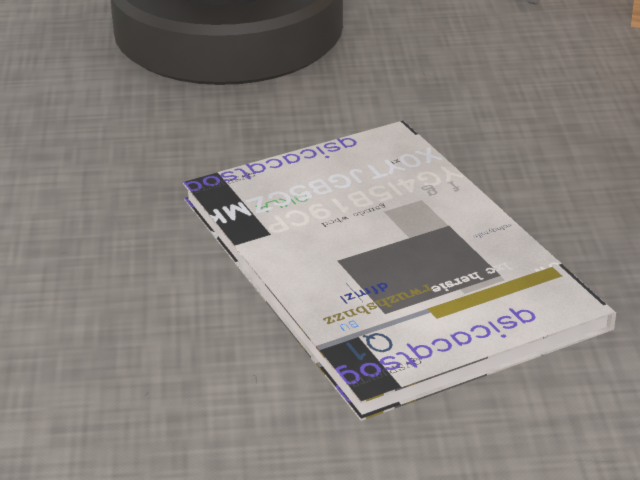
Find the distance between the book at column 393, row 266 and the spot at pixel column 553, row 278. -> roughly 6.7 centimeters
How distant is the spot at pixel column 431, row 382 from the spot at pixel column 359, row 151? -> roughly 16.4 centimeters
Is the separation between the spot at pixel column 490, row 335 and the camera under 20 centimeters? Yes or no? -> no
